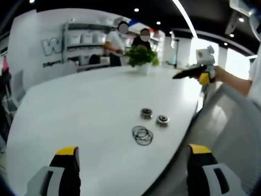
Query: Along the viewing direction, how far away is the point at (188,93)? [centimeters] No need to be exact. Answer in JSON.
Result: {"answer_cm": 56}
Query: Report the point-to-point distance between the point at (169,151) and the point at (128,69). [centimeters] No need to be exact. Answer in JSON.
Result: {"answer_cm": 115}
Query: So how far away from us is the point at (128,69) in this picture? [centimeters] No need to be exact. Answer in JSON.
Result: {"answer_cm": 122}
Query: Tell me which of the point at (59,100) and the point at (171,49) is more distant from the lens. Answer in JSON.
Result: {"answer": "point at (171,49)"}
Query: If I'm looking through this camera, how far away is the point at (169,151)? [centimeters] No need to be exact. Answer in JSON.
Result: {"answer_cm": 20}
Query: Is the point at (113,23) farther from the camera than the point at (187,43)? Answer in JSON.
Result: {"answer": false}
